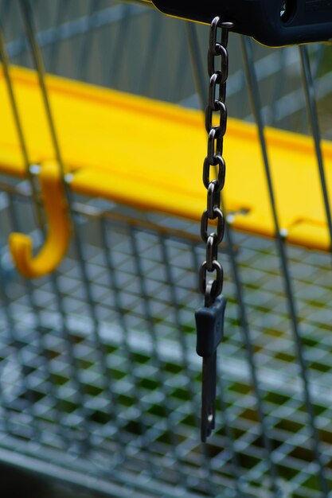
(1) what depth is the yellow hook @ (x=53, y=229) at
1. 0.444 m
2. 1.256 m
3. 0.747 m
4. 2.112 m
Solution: 2.
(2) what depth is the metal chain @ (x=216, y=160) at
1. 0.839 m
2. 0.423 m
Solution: 1.
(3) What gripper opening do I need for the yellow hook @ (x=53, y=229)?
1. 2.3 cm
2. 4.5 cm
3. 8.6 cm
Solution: 2.
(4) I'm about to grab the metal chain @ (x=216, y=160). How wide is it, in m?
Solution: 0.010 m.
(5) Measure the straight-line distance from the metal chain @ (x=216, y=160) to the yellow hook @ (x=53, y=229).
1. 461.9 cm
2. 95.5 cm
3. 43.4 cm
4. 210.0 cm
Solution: 3.
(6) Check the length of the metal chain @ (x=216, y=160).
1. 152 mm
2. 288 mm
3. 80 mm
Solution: 1.
